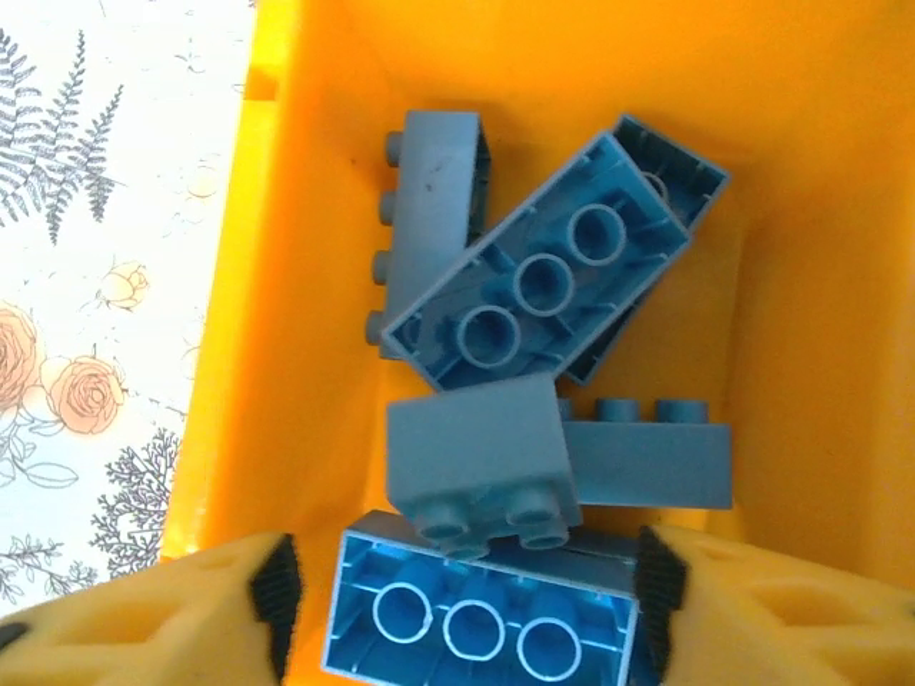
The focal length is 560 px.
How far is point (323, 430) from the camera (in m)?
0.14
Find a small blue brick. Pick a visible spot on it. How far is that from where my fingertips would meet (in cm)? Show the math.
Where the fingertips would meet: pixel (468, 555), depth ≈ 9.3 cm
Small blue brick: pixel (478, 458), depth ≈ 9.7 cm
Forward = object depth - fingertip depth = 9.7 - 9.3 = 0.4 cm
Right of the fingertips ≈ 0.2 cm
Down from the fingertips ≈ -1.6 cm
Total distance = sqrt(forward^2 + right^2 + down^2) = sqrt(0.4^2 + 0.2^2 + (-1.6)^2) = 1.7 cm
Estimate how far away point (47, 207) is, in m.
0.20
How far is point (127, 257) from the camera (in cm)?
19.0
